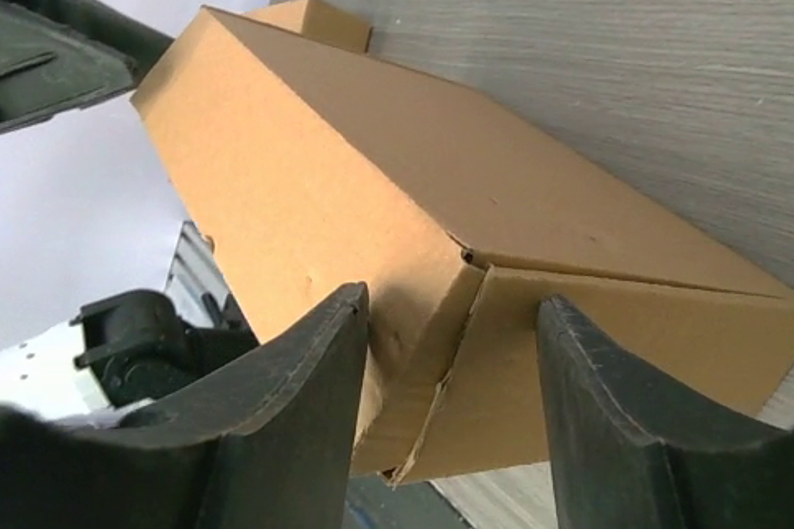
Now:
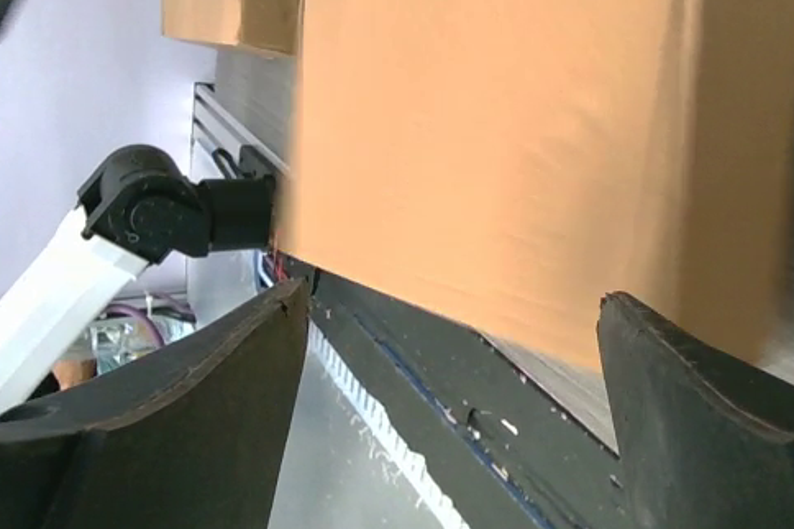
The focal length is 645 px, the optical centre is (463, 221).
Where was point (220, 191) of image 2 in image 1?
[211, 341]
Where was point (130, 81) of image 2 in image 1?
[123, 215]
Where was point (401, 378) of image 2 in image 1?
out of view
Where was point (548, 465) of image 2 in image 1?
out of view
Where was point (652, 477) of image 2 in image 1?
on the gripper
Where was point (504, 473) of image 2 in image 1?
out of view
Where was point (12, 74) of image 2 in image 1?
[12, 199]
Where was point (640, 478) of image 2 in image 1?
on the gripper
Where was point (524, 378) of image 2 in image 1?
out of view
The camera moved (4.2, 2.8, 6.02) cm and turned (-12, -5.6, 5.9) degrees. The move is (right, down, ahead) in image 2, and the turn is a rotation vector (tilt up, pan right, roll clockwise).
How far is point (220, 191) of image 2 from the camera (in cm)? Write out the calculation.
In image 1: (211, 341)
Lens distortion: small
With the camera's turn undone = (211, 341) rotated by (12, 5.6, -5.9) degrees = (292, 224)
Disparity in x = 292 - 220 = 72 px
Pixels from centre = 292 - 463 = -171 px
Depth = (focal length * move right - pixels from centre * move ahead) / disparity = (645 * 4.2 - (-171) * 6.02) / 72 = (2709 - (-1029.42)) / 72 = 3738.42 / 72 = 51.9 cm
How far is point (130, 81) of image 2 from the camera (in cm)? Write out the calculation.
In image 1: (123, 215)
Lens distortion: small
With the camera's turn undone = (123, 215) rotated by (12, 5.6, -5.9) degrees = (189, 113)
Disparity in x = 189 - 130 = 59 px
Pixels from centre = 189 - 463 = -274 px
Depth = (focal length * move right - pixels from centre * move ahead) / disparity = (645 * 4.2 - (-274) * 6.02) / 59 = (2709 - (-1649.48)) / 59 = 4358.48 / 59 = 73.9 cm
